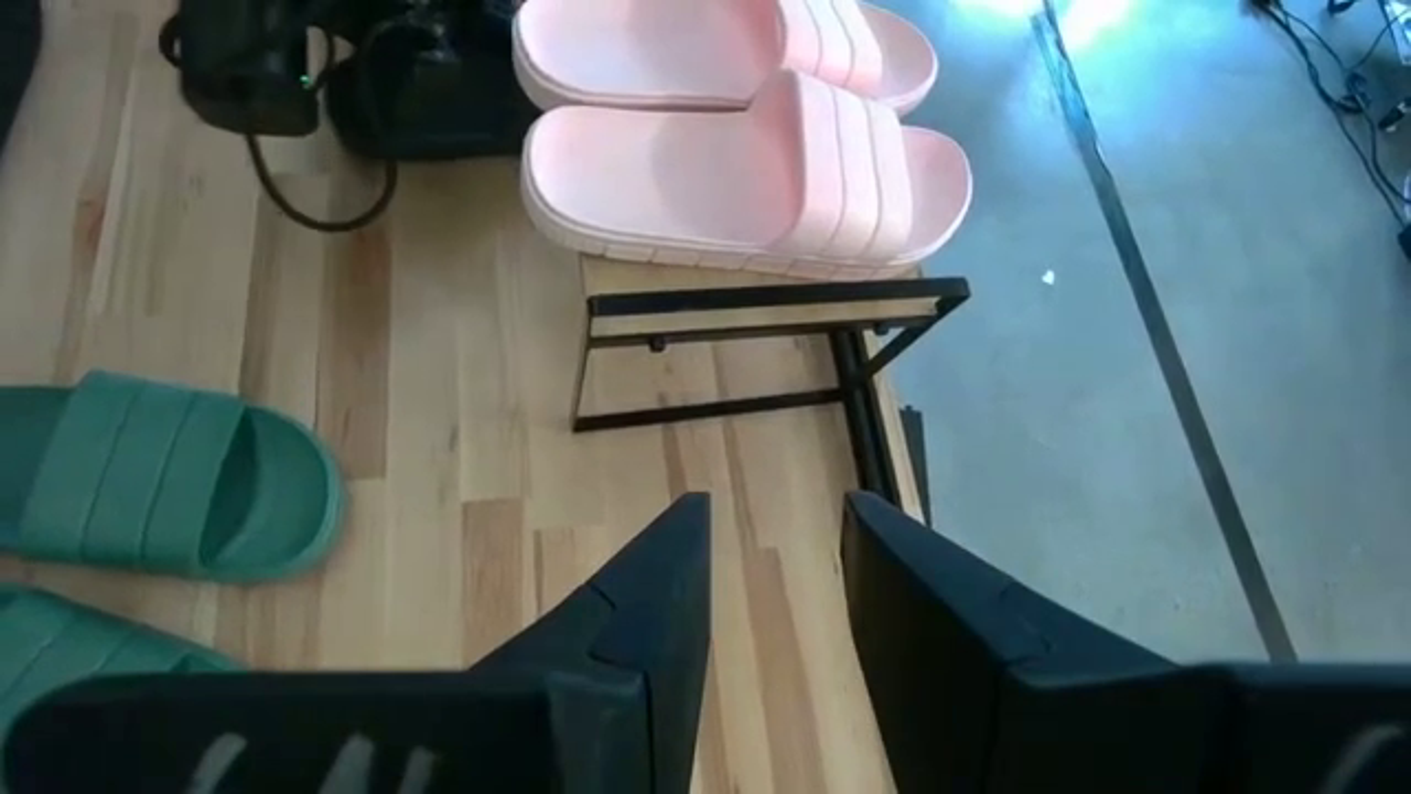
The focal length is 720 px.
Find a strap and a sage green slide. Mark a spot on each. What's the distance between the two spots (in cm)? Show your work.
Strap: pixel (144, 433), depth ≈ 37.3 cm
Sage green slide: pixel (164, 481), depth ≈ 36.9 cm
Offset across the image ≈ 2.9 cm
Depth offset = 37.3 - 36.9 = 0.4 cm
Total distance = √(offset across the image² + depth offset²) = √(2.9² + 0.4²) = 2.9 cm
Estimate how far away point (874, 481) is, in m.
0.509
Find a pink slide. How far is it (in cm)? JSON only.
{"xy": [801, 188], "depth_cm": 34.7}
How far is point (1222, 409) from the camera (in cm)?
175.6
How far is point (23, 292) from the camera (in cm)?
43.6
